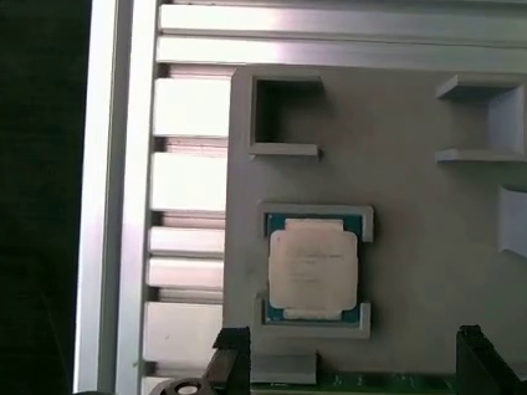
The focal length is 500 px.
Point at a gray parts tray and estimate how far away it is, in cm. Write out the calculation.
Location: (434, 273)
Edges: (428, 372), (440, 72)
Span in the image = sqrt((440 - 428)^2 + (372 - 72)^2) = 300 px
Real span ≈ 15.6 cm
Distance from the camera = focal length * real span / span in the image = 500 * 15.6 / 300 = 26.0 cm
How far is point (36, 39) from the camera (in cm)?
112.1
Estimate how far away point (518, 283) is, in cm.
25.5
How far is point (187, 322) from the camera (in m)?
0.261
